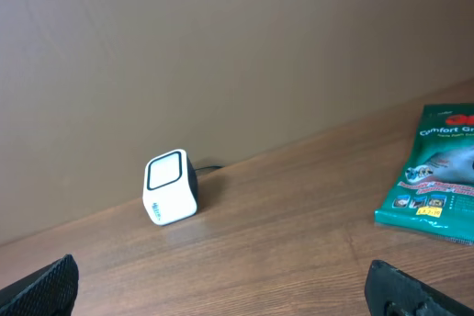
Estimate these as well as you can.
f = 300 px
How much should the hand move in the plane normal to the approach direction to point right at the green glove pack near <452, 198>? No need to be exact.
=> To center the green glove pack near <452, 198> on the tool axis, the gripper moves 24 centimeters to the right and 9 centimeters down.
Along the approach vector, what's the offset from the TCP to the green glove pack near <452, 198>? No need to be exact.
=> The green glove pack near <452, 198> is 20 centimeters ahead.
